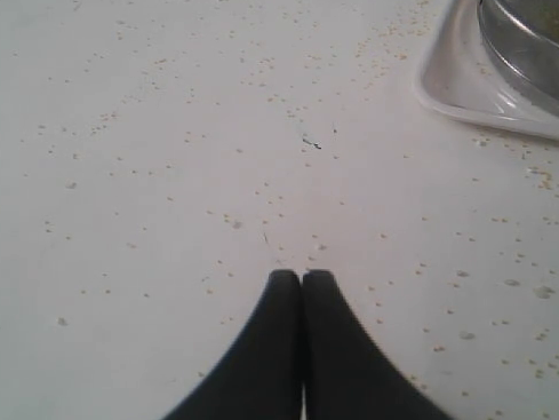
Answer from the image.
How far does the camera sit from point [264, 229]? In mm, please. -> 290 mm
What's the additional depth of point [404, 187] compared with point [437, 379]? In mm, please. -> 63 mm
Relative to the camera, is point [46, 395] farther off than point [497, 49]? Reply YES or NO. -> NO
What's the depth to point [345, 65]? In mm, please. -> 364 mm
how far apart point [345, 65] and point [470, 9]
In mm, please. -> 96 mm
